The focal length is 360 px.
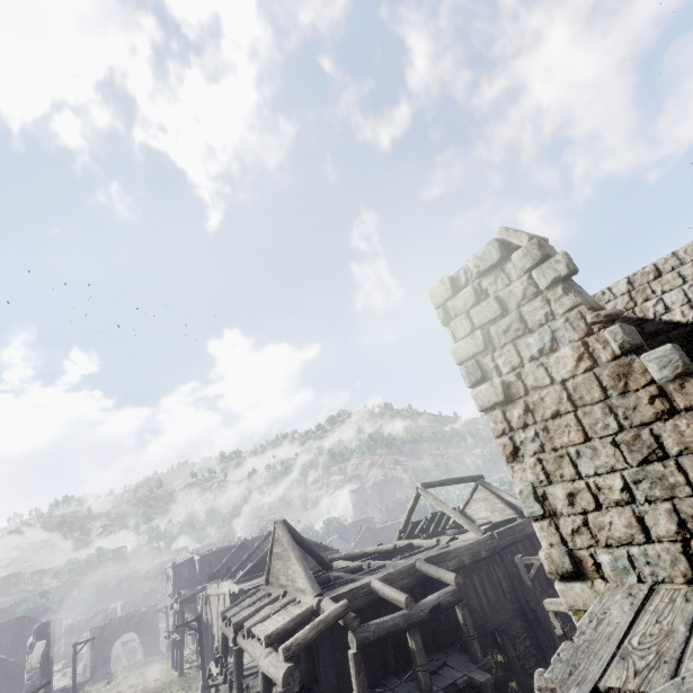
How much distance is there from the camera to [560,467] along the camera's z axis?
500 cm

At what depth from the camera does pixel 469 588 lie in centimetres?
1618

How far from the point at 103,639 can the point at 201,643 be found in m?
34.0

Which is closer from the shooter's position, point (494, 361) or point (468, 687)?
point (494, 361)

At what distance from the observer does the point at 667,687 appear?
100 inches

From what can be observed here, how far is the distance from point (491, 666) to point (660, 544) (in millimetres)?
12495

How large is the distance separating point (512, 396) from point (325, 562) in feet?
61.9

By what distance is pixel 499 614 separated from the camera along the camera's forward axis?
1604 centimetres

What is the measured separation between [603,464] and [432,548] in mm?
17102

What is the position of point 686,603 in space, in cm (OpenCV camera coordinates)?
(347, 262, 367)

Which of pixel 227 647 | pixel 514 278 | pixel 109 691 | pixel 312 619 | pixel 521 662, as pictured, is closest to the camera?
pixel 514 278

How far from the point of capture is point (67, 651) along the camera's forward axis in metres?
63.5

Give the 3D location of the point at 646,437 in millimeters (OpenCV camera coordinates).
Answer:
(3586, 1091, 4297)

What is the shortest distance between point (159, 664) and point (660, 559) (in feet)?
155

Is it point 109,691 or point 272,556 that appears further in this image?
point 109,691

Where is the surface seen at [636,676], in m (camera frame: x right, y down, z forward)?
(2.30, 2.62, 2.86)

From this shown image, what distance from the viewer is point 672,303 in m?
8.36

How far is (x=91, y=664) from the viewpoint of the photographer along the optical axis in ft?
142

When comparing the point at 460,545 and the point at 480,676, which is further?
the point at 460,545

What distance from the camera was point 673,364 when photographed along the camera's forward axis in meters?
4.09

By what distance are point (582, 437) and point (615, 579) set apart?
172 cm

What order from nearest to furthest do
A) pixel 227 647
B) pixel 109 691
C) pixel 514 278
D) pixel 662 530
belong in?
pixel 662 530
pixel 514 278
pixel 227 647
pixel 109 691

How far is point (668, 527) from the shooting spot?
4.11 m
